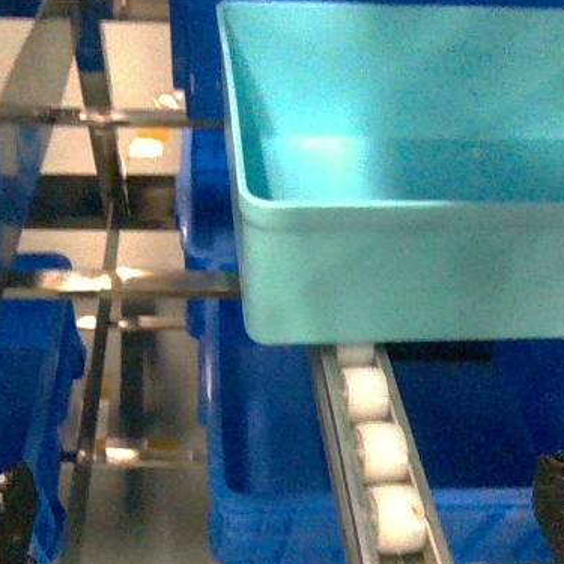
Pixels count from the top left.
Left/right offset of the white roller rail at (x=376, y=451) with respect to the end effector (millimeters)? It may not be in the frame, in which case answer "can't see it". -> right: 59
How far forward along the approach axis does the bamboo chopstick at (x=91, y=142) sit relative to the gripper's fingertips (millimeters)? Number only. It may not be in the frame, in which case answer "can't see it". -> can't see it
